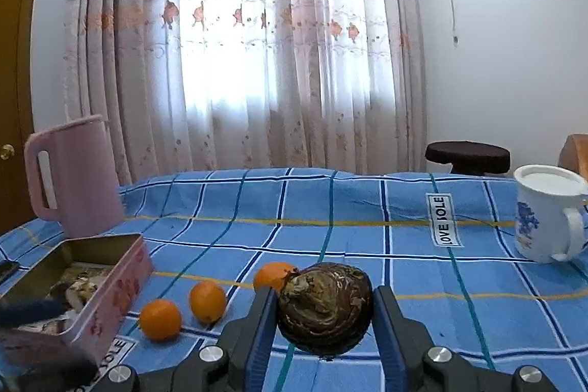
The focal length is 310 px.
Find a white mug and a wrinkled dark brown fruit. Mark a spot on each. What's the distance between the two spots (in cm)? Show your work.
White mug: at (547, 219), depth ≈ 28.1 cm
Wrinkled dark brown fruit: at (325, 309), depth ≈ 10.8 cm
Difference across the image ≈ 25.0 cm
Depth difference = 28.1 - 10.8 = 17.3 cm
Straight-line distance = sqrt(difference across the image^2 + depth difference^2) = sqrt(25.0^2 + 17.3^2) = 30.4 cm
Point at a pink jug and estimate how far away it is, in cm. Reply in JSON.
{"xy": [74, 173], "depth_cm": 42.8}
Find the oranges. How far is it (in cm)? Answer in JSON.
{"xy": [206, 299], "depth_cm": 25.5}
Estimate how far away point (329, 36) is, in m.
1.582
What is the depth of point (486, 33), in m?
1.890
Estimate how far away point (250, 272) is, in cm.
33.7
